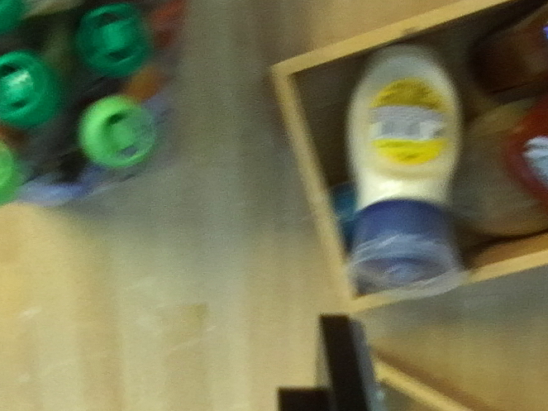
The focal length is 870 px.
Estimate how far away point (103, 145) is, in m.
0.396
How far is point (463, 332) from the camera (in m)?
0.575
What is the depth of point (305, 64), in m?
0.470
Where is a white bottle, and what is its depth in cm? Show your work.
Location: (407, 100)
Edges: (351, 171), (454, 169)
Size in the image = sqrt((454 - 351)^2 + (171 - 169)^2) = 103 px
Actual size ≈ 5.5 cm
Depth = focal length * actual size / size in the image = 870 * 5.5 / 103 = 46.5 cm
